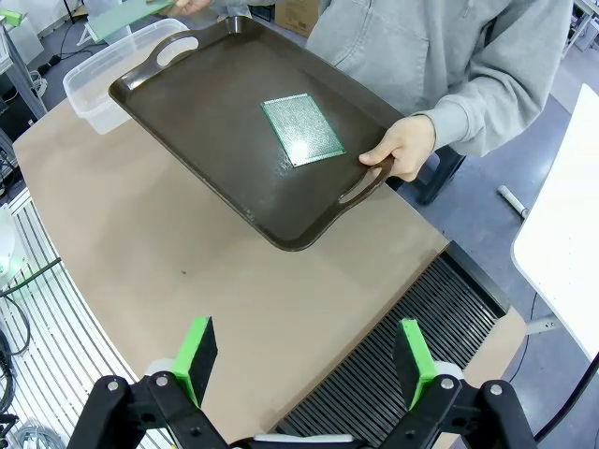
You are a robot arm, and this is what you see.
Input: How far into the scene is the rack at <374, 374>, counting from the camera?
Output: The image puts the rack at <374, 374> at a depth of 51.4 centimeters.
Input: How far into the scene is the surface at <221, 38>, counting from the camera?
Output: The image puts the surface at <221, 38> at a depth of 53.5 centimeters.
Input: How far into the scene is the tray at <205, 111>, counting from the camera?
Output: The image puts the tray at <205, 111> at a depth of 46.2 centimeters.
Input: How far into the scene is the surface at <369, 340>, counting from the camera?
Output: The image puts the surface at <369, 340> at a depth of 53.2 centimeters.
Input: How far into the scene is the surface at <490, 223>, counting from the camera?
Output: The image puts the surface at <490, 223> at a depth of 166.7 centimeters.
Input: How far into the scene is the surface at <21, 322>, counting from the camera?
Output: The image puts the surface at <21, 322> at a depth of 60.7 centimeters.
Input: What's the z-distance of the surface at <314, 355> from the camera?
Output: The image puts the surface at <314, 355> at a depth of 53.3 centimeters.
